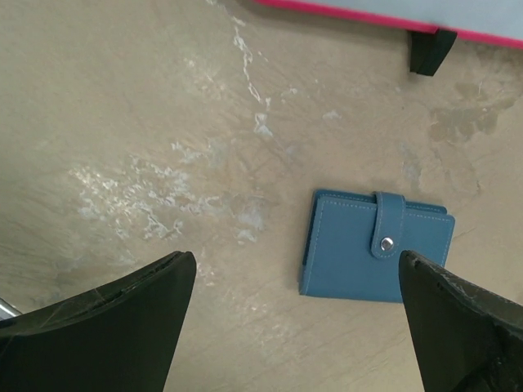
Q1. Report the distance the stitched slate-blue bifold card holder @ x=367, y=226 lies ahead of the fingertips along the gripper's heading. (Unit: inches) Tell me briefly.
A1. Roughly 2.7 inches ahead of the tips.

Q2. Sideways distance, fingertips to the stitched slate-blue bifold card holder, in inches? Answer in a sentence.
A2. It comes to 1.8 inches to the right.

